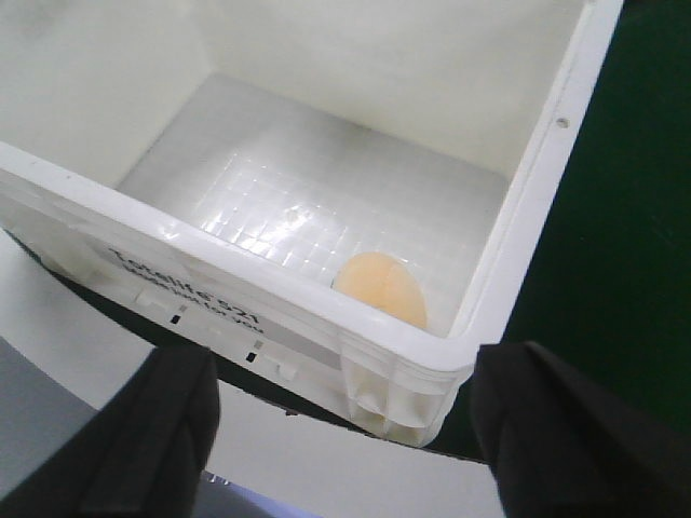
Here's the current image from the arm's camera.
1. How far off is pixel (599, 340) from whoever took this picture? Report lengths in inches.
About 15.3 in.
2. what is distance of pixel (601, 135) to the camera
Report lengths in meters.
About 0.478 m.
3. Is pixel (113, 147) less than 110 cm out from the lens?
Yep.
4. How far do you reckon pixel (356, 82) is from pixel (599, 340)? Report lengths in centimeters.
About 29.1 cm.
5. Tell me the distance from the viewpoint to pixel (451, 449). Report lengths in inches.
About 13.7 in.
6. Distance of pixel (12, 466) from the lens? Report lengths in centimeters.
About 35.7 cm.
